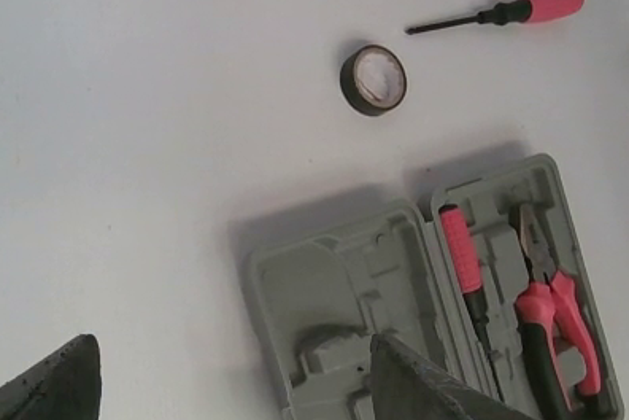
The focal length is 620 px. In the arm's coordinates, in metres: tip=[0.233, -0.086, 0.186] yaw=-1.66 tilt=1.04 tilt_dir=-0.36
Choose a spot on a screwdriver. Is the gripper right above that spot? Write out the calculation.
Screwdriver: at (547, 5)
Where the gripper would land: (95, 345)
Gap right in the image ≈ 0.315 m
Gap up in the image ≈ 0.239 m
Image right, in the arm's axes = (cos(yaw), sin(yaw)) = (cos(-1.66), sin(-1.66)) = (-0.089, -0.996)
Image up, in the arm's axes = (-sin(yaw), cos(yaw)) = (0.996, -0.089)
Move = gap right × image right + gap up × image up = 0.315 × (-0.089, -0.996) + 0.239 × (0.996, -0.089) = (0.210, -0.335) m
Target = tip + move = (0.233, -0.086) + (0.210, -0.335) = (0.443, -0.421) m
Distance to move = √(0.210² + (-0.335)²) = 0.395 m
Lined up (within 0.02 m)? 0.395 ≥ 0.02, so no
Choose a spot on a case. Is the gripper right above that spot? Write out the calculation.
Case: at (328, 288)
Where the gripper would land: (95, 345)
Gap right in the image ≈ 0.133 m
Gap up in the image ≈ 0.031 m
Image right, in the arm's axes = (cos(yaw), sin(yaw)) = (cos(-1.66), sin(-1.66)) = (-0.089, -0.996)
Image up, in the arm's axes = (-sin(yaw), cos(yaw)) = (0.996, -0.089)
Move = gap right × image right + gap up × image up = 0.133 × (-0.089, -0.996) + 0.031 × (0.996, -0.089) = (0.019, -0.135) m
Target = tip + move = (0.233, -0.086) + (0.019, -0.135) = (0.252, -0.221) m
Distance to move = √(0.019² + (-0.135)²) = 0.136 m
Lined up (within 0.02 m)? 0.136 ≥ 0.02, so no
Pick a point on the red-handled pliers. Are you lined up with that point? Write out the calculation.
Red-handled pliers: at (547, 307)
Where the gripper would land: (95, 345)
Gap right in the image ≈ 0.291 m
Gap up in the image ≈ 0.021 m
Image right, in the arm's axes = (cos(yaw), sin(yaw)) = (cos(-1.66), sin(-1.66)) = (-0.089, -0.996)
Image up, in the arm's axes = (-sin(yaw), cos(yaw)) = (0.996, -0.089)
Move = gap right × image right + gap up × image up = 0.291 × (-0.089, -0.996) + 0.021 × (0.996, -0.089) = (-0.005, -0.292) m
Target = tip + move = (0.233, -0.086) + (-0.005, -0.292) = (0.228, -0.378) m
Distance to move = √((-0.005)² + (-0.292)²) = 0.292 m
Lined up (within 0.02 m)? 0.292 ≥ 0.02, so no
